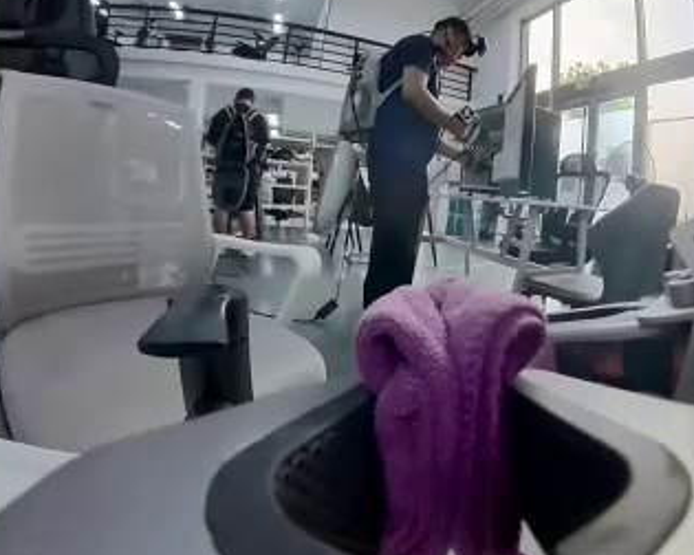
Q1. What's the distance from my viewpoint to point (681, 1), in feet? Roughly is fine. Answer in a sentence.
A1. I'd say 6 feet.

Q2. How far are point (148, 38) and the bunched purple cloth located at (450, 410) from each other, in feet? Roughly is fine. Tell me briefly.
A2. Looks like 21 feet.

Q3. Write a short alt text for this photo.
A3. Cloth draped in a bright workspace with two people

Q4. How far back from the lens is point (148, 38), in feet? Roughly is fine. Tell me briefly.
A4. Maybe 14 feet.

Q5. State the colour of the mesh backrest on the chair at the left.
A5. The mesh backrest is light grey or white.

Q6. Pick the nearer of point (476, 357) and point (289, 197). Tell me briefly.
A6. Looks like point (476, 357).

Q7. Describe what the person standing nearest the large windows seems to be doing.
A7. They seem to be working with their hands at a desk with a monitor while wearing a backpack and head-mounted gear.

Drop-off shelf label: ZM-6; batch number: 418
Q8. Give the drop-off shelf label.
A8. ZM-6

